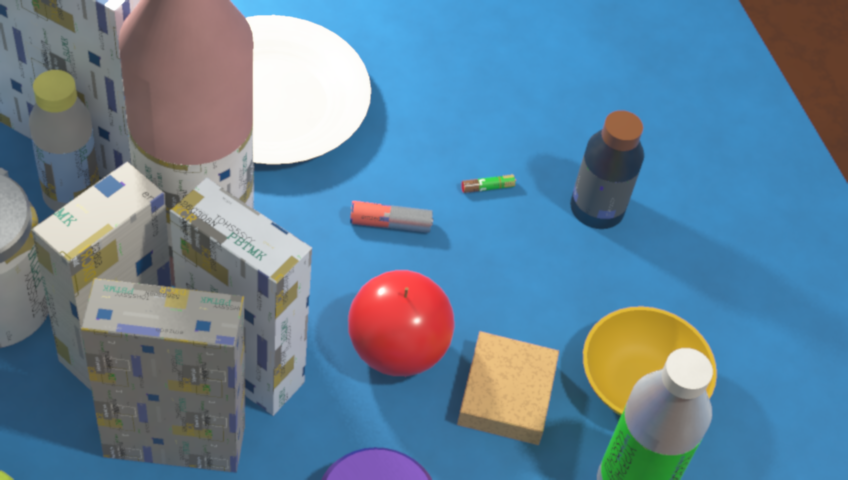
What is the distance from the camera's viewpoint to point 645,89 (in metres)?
1.286

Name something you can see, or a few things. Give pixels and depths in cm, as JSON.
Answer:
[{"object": "box", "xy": [509, 388], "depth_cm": 106.9}]

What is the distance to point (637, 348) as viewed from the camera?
112.0 centimetres

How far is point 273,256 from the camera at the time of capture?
931mm

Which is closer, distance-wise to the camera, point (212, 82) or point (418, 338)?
point (212, 82)

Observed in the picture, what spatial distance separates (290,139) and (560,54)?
0.265m

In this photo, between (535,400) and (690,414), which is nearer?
(690,414)

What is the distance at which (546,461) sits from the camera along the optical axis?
1061mm

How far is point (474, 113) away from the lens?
1250 mm

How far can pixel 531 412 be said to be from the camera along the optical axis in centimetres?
105.9

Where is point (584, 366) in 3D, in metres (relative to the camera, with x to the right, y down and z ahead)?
(0.119, 0.094, 1.076)

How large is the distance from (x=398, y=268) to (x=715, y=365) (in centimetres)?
25.7

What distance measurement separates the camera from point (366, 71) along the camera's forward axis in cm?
123.8

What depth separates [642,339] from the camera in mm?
1120

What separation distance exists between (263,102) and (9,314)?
30.2cm

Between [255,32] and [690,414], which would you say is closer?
[690,414]

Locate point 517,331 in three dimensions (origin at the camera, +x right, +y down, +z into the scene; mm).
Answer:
(73, 71, 1125)

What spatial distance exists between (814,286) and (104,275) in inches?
22.47
